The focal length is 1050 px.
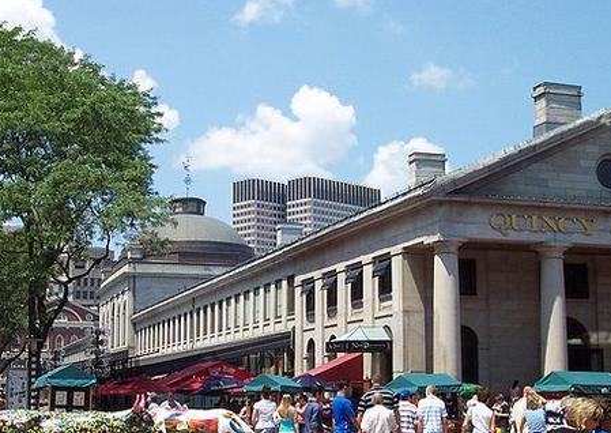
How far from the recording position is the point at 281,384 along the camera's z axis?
36.6m

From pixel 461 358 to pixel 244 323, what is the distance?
2533 cm

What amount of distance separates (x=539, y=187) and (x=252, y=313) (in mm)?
26543

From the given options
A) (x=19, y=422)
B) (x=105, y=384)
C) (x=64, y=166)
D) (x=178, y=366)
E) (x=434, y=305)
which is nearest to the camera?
(x=19, y=422)

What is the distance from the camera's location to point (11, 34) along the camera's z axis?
3812cm

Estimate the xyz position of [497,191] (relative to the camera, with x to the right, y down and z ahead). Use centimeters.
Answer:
(793, -103, 4375)

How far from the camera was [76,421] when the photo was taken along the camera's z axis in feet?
51.0

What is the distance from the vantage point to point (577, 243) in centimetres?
4450

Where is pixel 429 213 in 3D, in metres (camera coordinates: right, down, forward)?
(5.06, -0.13, 43.16)

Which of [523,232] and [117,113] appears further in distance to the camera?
[523,232]

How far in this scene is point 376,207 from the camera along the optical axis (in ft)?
155

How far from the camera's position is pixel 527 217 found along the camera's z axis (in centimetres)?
4391

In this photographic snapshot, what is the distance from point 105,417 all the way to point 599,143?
3466cm

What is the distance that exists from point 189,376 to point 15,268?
27.7 feet

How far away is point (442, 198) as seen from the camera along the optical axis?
42206mm

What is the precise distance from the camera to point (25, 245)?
35930 mm

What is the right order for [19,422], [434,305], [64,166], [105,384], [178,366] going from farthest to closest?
[178,366] → [105,384] → [434,305] → [64,166] → [19,422]

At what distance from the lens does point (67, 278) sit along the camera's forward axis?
124ft

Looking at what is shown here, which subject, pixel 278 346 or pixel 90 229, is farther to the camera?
pixel 278 346

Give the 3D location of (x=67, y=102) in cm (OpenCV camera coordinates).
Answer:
(-826, -394, 3627)

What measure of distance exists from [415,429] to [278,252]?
3945 centimetres

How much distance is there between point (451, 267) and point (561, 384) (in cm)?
1411

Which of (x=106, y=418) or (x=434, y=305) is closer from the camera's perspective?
(x=106, y=418)
